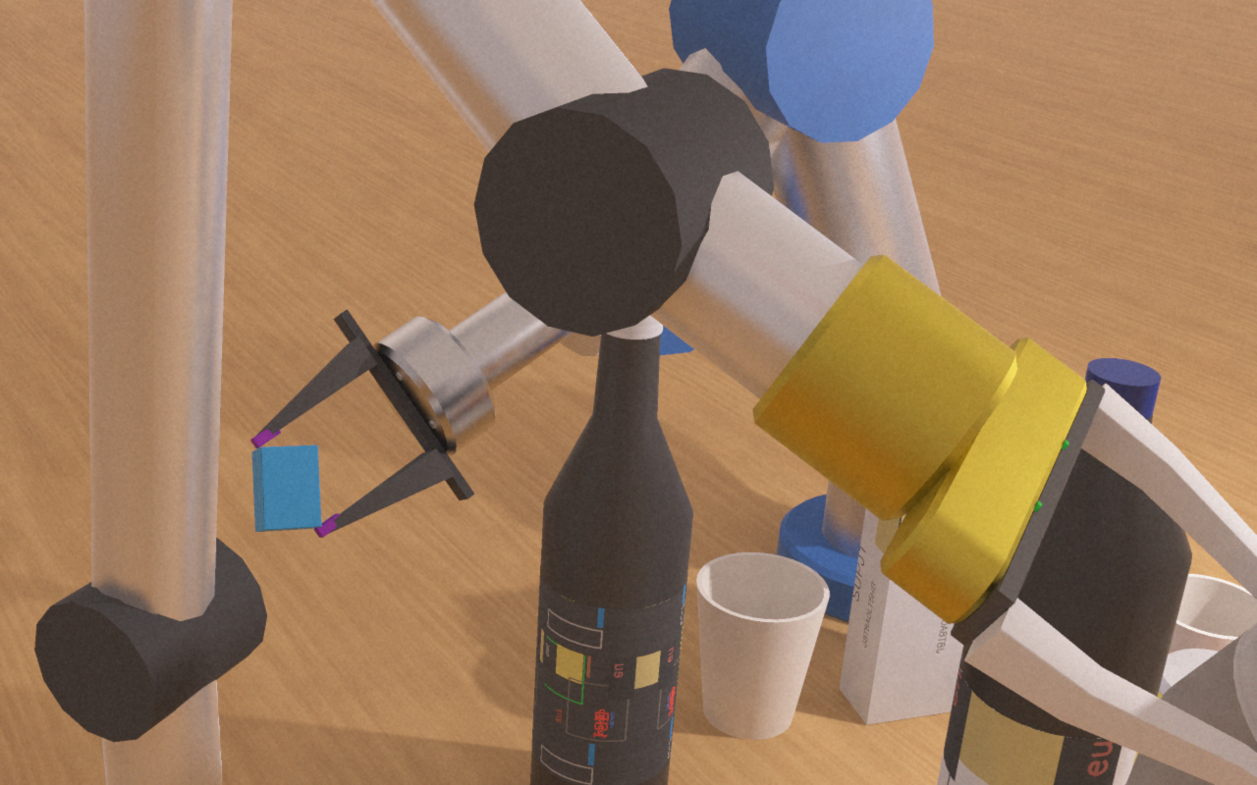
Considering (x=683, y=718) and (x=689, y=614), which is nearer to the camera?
(x=683, y=718)

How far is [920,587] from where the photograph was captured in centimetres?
39.9

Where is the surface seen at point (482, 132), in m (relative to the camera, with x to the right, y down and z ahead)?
(-0.045, -0.079, 0.448)

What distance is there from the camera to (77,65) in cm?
241.0

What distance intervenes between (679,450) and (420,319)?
41.6 cm

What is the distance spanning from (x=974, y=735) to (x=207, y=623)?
0.347 meters

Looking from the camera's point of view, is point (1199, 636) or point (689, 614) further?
point (689, 614)

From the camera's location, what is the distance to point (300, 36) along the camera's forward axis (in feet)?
9.027

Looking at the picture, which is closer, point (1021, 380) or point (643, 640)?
point (1021, 380)

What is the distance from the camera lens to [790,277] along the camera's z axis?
0.424 metres

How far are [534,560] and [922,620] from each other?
11.81 inches

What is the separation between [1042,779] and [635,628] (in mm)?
203

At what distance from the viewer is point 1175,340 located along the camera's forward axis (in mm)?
1555

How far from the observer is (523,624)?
975 millimetres

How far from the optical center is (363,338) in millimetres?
853

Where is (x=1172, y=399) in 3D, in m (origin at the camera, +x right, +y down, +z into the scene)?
(0.521, 0.007, 1.405)

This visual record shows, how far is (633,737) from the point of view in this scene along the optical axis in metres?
0.755
